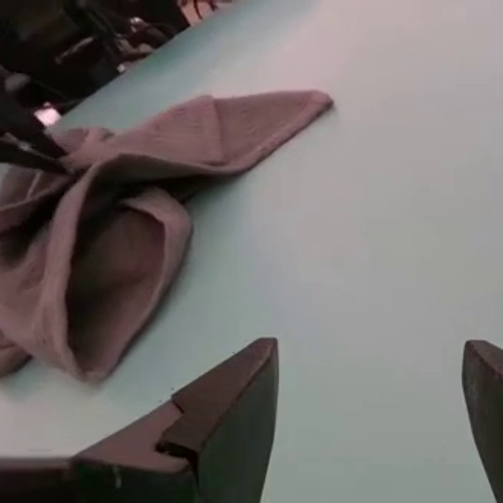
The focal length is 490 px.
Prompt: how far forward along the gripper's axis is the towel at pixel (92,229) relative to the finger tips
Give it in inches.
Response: Approximately 10.0 inches

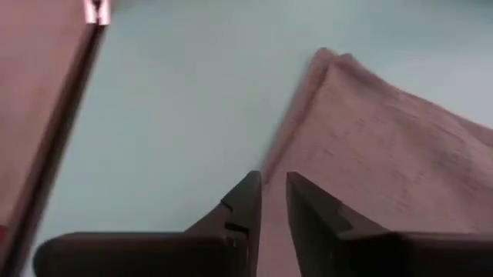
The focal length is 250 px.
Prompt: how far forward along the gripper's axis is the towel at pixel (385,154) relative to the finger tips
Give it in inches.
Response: Approximately 4.2 inches

